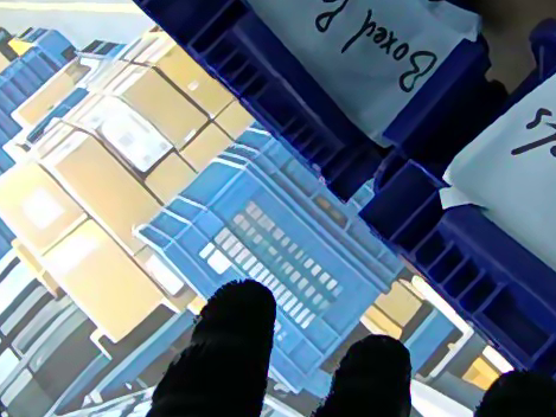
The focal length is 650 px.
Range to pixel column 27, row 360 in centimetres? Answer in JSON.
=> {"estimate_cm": 56.3}
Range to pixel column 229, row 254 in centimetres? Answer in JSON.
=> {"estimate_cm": 56.6}
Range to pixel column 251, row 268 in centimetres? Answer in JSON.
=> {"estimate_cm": 55.9}
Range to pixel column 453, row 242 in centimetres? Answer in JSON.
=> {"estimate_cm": 27.6}
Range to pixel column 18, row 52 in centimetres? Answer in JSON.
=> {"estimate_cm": 66.4}
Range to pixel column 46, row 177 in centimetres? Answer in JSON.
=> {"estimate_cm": 61.5}
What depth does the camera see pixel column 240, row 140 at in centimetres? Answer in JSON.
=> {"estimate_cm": 59.7}
